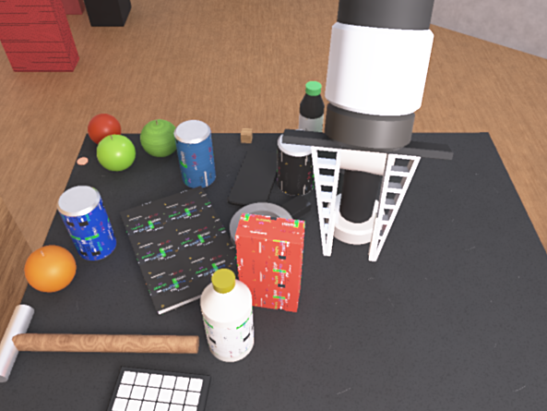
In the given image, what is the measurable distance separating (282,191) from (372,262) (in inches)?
8.87

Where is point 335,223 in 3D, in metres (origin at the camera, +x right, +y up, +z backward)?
(0.109, -0.032, -0.869)

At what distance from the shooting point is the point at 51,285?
30.55 inches

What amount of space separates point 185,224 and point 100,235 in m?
0.149

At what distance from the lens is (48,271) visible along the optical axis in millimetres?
768

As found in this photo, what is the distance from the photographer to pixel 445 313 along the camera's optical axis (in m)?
0.786

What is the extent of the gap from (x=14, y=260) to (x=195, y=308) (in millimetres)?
761

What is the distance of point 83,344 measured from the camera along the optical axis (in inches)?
28.56

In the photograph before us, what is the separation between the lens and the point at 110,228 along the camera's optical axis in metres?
0.842

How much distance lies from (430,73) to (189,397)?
2428 millimetres

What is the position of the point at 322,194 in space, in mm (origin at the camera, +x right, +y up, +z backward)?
(38, 9, -382)

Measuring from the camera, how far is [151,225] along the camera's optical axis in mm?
893

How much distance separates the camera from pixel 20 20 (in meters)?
2.462

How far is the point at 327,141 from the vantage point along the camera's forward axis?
1.160 feet

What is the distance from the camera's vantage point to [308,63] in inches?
108.08

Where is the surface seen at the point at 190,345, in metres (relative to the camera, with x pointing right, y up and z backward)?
(-0.120, -0.203, -0.724)
